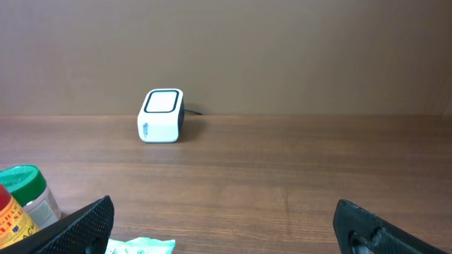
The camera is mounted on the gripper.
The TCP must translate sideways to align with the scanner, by 14.0 centimetres to the left.
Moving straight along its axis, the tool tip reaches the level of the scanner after 39.5 centimetres.
